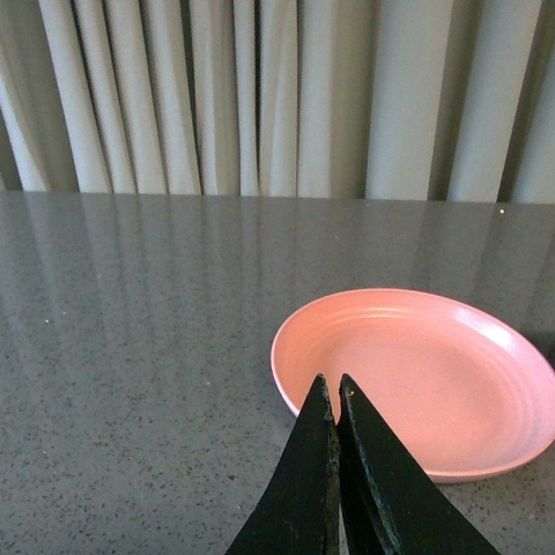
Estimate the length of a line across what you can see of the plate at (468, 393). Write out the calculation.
Physical size ≈ 19.3 cm
Edges: (291, 315), (551, 440)
Apparent size = sqrt((551 - 291)^2 + (440 - 315)^2) = 288 px
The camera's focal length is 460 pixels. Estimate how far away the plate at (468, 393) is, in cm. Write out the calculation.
Depth = focal length * physical size / apparent size = 460 * 19.3 / 288 = 30.8 cm
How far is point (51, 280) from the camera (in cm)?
47.4
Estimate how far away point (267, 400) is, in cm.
32.5
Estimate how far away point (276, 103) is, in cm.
64.3
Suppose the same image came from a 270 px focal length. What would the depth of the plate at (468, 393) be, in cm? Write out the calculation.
Depth = focal length * physical size / apparent size = 270 * 19.3 / 288 = 18.1 cm
